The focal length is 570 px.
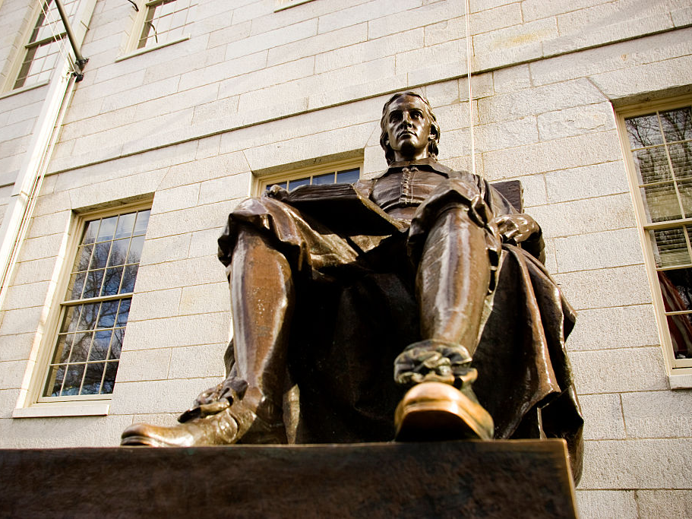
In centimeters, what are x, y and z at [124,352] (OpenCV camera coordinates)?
(-190, 80, 482)

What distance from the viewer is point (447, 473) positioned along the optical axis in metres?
0.97

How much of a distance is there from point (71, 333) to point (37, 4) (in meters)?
6.06

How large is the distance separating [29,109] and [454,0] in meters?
5.43

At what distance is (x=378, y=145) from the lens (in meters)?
4.88

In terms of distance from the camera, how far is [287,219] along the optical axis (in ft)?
5.92

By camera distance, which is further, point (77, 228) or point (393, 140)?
point (77, 228)

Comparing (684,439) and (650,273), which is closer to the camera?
(684,439)

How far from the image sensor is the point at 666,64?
427 cm

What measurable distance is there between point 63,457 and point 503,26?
5.03 metres

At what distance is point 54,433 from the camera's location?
15.4ft

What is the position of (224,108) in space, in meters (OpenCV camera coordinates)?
(-1.26, -1.57, 5.86)

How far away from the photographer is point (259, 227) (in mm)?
1725

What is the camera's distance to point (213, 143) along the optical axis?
5.66m

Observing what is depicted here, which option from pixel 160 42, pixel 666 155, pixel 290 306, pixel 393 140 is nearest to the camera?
pixel 290 306

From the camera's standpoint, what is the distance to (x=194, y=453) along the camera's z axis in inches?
42.6

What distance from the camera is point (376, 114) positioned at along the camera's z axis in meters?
5.09

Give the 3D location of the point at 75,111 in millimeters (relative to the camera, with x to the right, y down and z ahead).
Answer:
(-3291, -1802, 6810)

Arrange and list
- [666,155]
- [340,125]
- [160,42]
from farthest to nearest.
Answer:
[160,42] → [340,125] → [666,155]

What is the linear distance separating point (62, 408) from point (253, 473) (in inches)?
175

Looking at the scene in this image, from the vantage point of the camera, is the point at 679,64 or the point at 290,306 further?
the point at 679,64

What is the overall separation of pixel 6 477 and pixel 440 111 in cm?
433

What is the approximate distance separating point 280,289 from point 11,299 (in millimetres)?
5121
